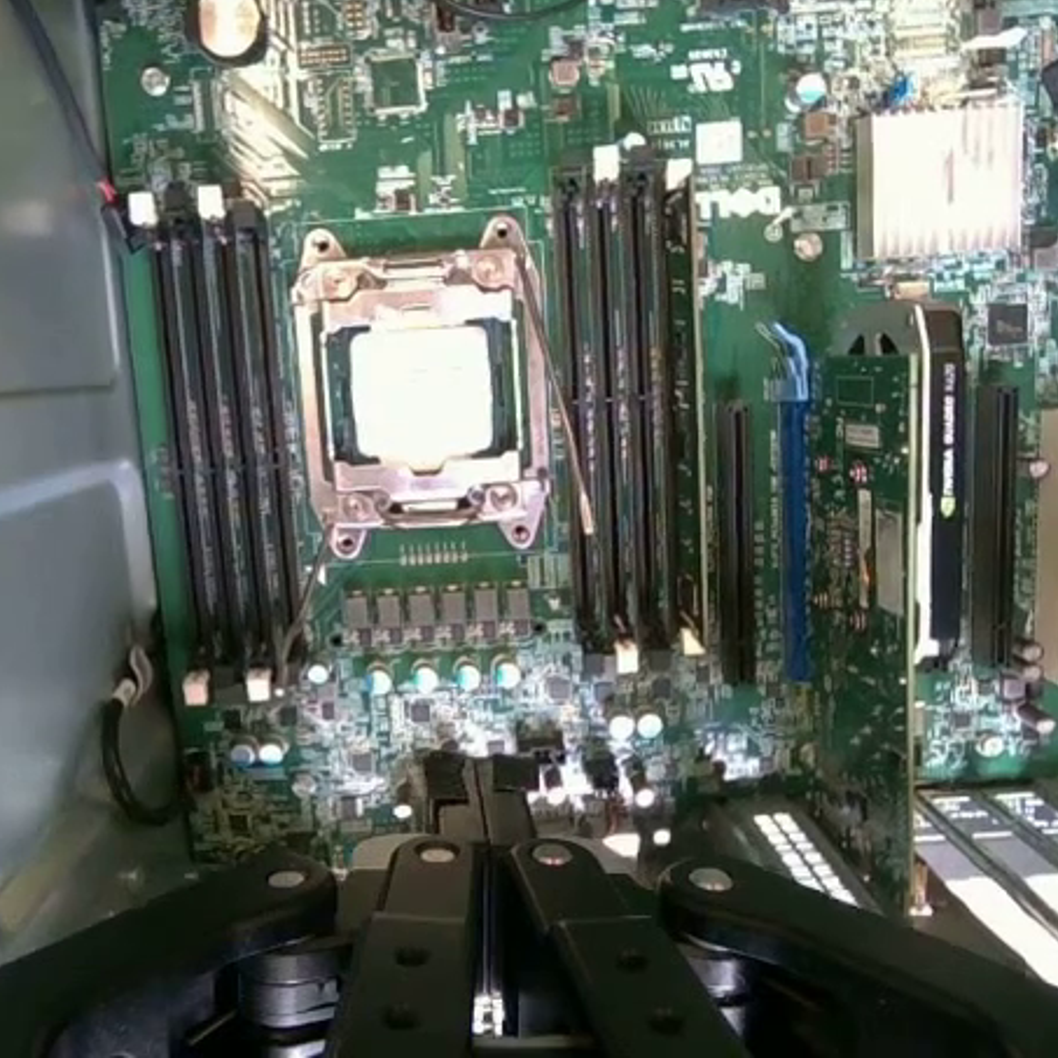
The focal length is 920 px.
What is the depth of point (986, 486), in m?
0.284
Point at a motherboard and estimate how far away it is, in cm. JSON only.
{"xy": [645, 339], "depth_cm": 28.4}
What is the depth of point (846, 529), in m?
0.252
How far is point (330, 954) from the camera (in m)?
0.097
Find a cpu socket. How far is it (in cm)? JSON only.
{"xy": [421, 367], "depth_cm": 28.2}
